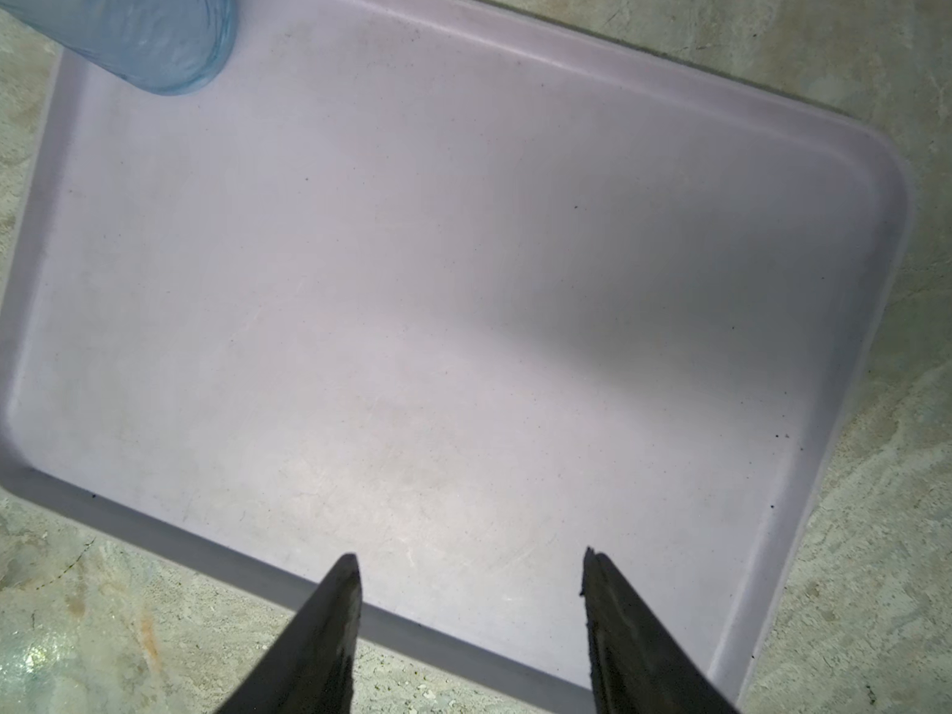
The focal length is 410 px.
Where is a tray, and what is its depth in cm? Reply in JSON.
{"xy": [443, 302], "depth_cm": 19.3}
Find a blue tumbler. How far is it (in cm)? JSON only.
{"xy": [153, 29], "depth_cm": 16.2}
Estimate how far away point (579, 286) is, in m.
0.19
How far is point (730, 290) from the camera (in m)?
0.18
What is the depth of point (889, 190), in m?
0.18
